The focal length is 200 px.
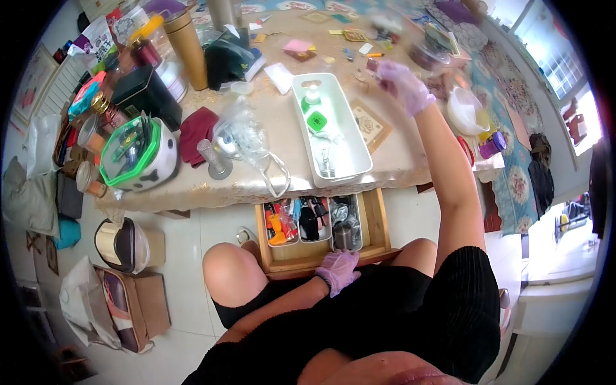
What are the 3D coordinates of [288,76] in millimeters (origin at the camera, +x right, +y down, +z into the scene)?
(-41, -285, 450)

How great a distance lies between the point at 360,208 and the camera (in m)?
0.69

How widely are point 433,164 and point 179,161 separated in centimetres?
50.8

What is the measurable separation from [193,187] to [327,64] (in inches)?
18.31

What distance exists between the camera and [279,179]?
1.248 ft

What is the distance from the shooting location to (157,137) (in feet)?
0.90

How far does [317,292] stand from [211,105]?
0.49 m

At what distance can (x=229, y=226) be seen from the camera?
827mm

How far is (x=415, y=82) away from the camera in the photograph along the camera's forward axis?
29.6 centimetres

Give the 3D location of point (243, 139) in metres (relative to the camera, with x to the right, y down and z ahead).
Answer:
(-0.114, -0.090, 0.348)

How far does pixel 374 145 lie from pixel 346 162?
0.299ft

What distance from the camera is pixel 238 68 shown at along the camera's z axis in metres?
0.40

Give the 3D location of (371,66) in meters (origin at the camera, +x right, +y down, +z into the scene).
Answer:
(0.136, -0.249, 0.336)

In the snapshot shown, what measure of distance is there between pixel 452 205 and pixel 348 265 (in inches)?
10.35

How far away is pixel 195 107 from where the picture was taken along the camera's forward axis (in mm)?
420

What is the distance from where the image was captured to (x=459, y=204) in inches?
10.23

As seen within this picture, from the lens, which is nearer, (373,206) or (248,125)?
(248,125)

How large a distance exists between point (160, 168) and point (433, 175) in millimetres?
511

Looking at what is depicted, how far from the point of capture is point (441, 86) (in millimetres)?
453

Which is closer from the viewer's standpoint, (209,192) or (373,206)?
(209,192)
